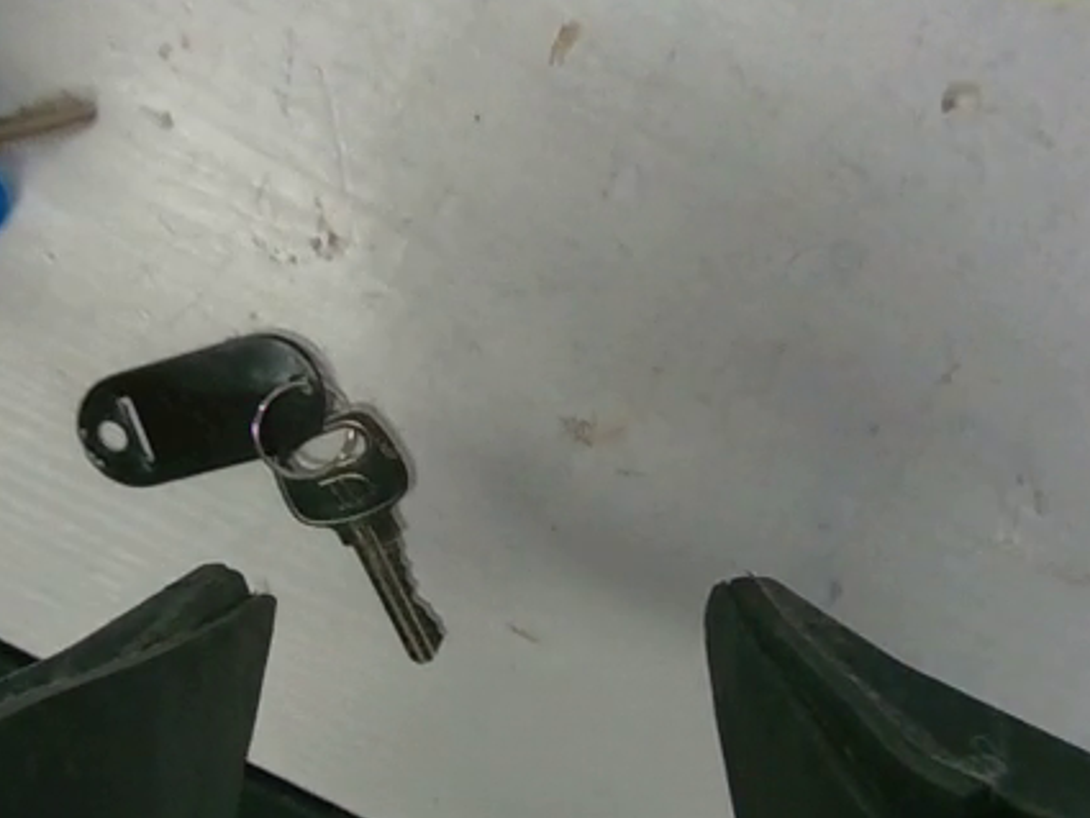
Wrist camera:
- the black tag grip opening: 0.021 metres
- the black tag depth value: 0.203 metres
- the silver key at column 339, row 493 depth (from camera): 0.206 metres
